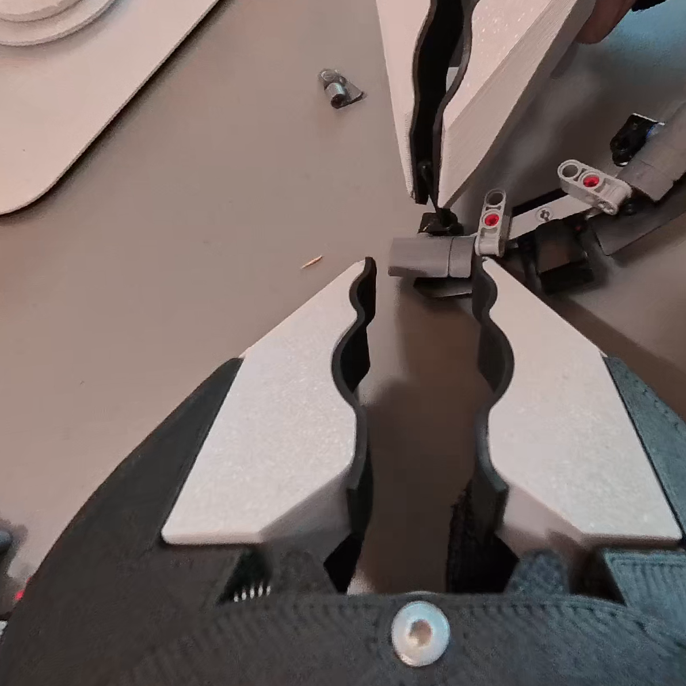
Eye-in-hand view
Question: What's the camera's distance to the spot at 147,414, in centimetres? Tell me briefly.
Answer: The depth of the spot at 147,414 is 18.2 cm.

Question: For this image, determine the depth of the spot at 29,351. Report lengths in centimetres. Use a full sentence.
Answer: The estimated depth of the spot at 29,351 from the camera is 20.0 cm.

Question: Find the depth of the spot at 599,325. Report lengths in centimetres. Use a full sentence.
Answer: The range from the camera to the spot at 599,325 is 14.8 cm.

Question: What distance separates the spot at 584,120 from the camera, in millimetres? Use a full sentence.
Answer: The z-distance from the camera to the spot at 584,120 is 167 mm.

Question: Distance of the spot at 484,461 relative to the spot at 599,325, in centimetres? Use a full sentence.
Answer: The direct distance between the spot at 599,325 and the spot at 484,461 works out to 10.4 cm.

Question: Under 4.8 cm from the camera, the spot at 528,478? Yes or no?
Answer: no

